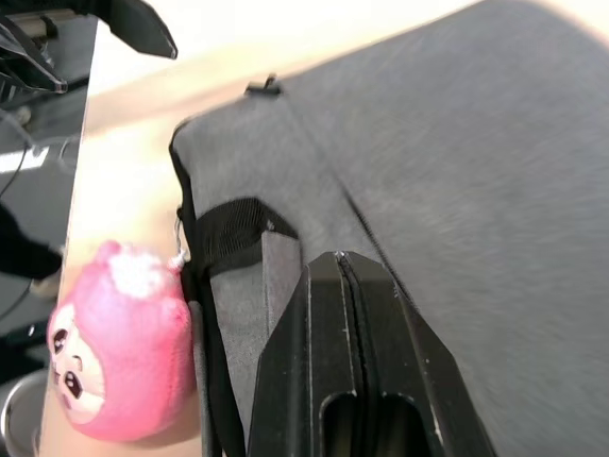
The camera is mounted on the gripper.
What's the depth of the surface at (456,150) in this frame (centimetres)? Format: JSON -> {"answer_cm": 17.0}
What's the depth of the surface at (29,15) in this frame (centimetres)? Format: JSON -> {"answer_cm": 20.2}
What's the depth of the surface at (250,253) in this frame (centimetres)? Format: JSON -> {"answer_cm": 15.5}
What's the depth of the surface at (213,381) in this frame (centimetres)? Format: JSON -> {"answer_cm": 17.6}
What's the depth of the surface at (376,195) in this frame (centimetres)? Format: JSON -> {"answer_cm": 16.7}
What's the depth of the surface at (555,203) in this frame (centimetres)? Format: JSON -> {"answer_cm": 14.8}
